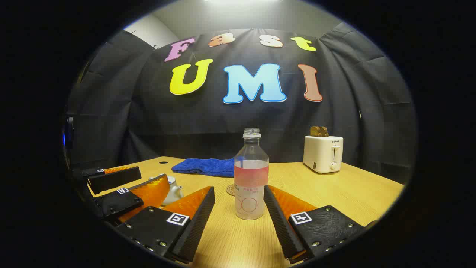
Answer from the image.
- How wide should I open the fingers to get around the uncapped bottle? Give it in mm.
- 52mm.
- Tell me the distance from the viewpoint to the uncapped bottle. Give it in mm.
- 161mm.
